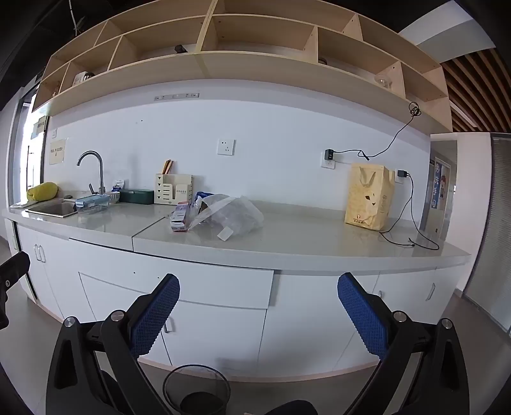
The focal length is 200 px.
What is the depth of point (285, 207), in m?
1.130
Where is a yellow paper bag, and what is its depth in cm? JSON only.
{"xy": [371, 182], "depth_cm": 90.9}
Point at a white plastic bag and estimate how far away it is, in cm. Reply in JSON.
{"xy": [238, 216], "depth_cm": 69.7}
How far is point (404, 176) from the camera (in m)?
1.067
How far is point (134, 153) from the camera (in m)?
1.021
